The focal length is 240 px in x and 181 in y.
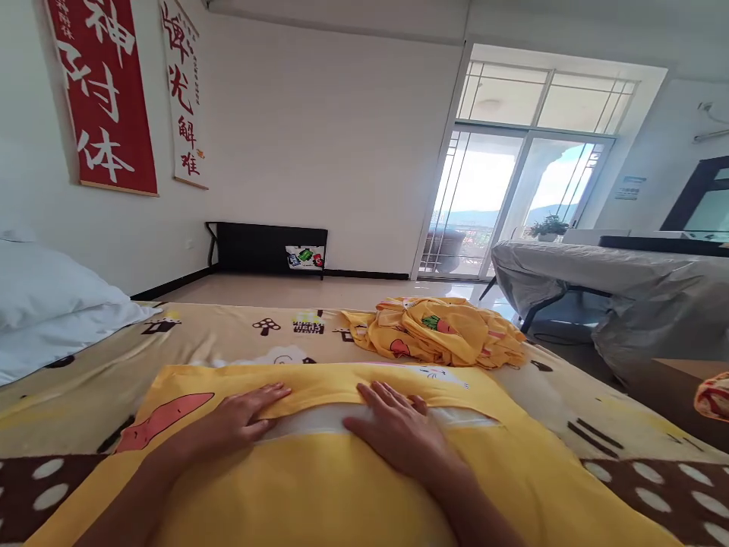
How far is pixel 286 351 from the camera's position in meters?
0.613

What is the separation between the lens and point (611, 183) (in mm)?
3273

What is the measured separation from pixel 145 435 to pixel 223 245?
2.574 m

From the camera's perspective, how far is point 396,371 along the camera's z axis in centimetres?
43.6

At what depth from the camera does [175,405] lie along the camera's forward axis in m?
0.341

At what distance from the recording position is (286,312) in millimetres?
855

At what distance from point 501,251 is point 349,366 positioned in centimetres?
152.8

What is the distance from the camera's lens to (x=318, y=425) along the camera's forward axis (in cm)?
30.8

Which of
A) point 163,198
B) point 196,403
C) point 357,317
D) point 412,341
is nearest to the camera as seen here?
point 196,403

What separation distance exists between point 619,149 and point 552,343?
317.9cm

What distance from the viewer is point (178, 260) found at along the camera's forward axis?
5.864ft

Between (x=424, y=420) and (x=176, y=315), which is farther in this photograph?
(x=176, y=315)

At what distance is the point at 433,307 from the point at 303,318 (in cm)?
44.6

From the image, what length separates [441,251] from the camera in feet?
10.472

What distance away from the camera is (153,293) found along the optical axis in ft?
5.247

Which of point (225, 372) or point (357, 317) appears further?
point (357, 317)

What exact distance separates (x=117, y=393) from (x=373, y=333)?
584mm

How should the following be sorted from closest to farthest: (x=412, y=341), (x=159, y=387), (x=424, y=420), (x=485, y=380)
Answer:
(x=424, y=420), (x=159, y=387), (x=485, y=380), (x=412, y=341)

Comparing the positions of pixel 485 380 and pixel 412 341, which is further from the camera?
pixel 412 341

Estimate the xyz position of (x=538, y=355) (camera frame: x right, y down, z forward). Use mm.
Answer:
(481, 306, 729)

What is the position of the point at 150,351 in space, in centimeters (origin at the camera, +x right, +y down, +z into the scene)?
(-53.5, 25.9, 52.9)

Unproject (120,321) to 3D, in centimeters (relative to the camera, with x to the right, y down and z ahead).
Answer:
(-72.4, 18.9, 61.8)

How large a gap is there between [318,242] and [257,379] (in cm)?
211.4
